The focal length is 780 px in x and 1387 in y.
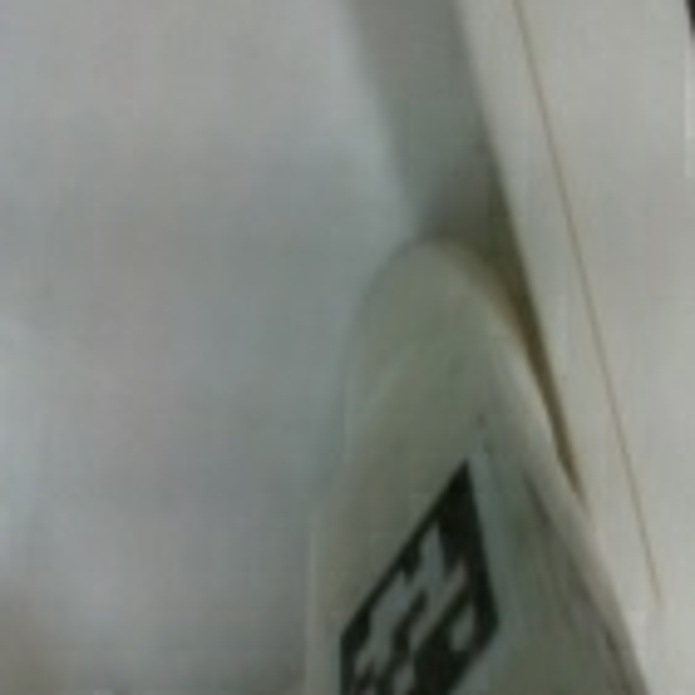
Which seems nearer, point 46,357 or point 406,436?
point 406,436

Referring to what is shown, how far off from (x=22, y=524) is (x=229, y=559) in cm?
3.8

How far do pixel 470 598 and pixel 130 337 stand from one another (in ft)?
0.280

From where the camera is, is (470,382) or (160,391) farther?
(160,391)

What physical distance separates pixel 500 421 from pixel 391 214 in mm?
50

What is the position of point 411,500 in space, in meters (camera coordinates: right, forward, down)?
(0.008, 0.100, 0.011)

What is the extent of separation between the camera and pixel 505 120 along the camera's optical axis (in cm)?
11.2

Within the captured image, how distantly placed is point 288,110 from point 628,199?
0.059 m

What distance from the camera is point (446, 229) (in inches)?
5.59

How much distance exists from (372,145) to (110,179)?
46mm

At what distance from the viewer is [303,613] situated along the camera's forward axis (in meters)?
0.157

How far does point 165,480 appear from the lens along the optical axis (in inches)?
5.99

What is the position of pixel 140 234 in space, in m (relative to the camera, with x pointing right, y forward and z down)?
(-0.037, 0.143, -0.011)

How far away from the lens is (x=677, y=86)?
11.1 cm

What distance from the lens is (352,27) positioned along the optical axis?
5.32 inches

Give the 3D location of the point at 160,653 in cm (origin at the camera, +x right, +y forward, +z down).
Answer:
(-3.7, 15.9, 3.4)

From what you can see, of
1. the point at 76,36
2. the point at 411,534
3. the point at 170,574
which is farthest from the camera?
the point at 170,574

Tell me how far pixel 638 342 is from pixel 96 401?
0.097 metres

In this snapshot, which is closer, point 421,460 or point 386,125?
point 421,460

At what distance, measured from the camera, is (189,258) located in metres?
0.143

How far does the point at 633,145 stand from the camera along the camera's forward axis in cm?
11.2

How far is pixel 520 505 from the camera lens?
85 mm

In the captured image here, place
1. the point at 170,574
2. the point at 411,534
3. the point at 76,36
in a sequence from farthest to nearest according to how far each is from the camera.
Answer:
the point at 170,574 > the point at 76,36 > the point at 411,534
